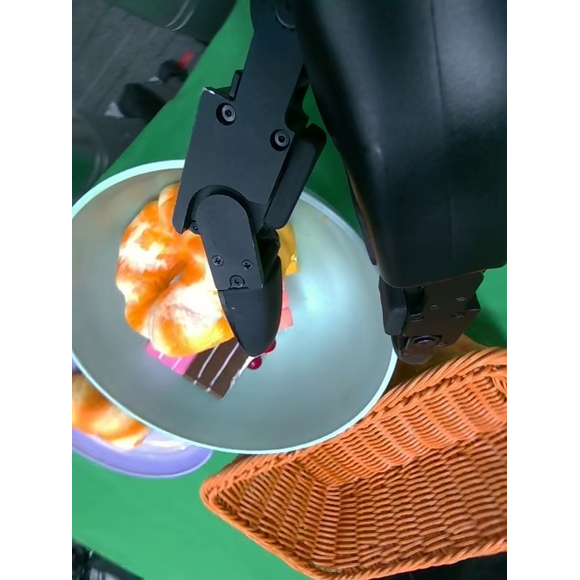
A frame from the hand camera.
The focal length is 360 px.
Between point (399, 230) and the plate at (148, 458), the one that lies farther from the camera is the plate at (148, 458).
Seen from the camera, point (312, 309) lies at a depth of 27 centimeters.
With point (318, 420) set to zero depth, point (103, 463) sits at 16 centimeters.
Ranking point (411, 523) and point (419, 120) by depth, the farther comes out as point (411, 523).
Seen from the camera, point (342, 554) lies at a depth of 36 centimeters.
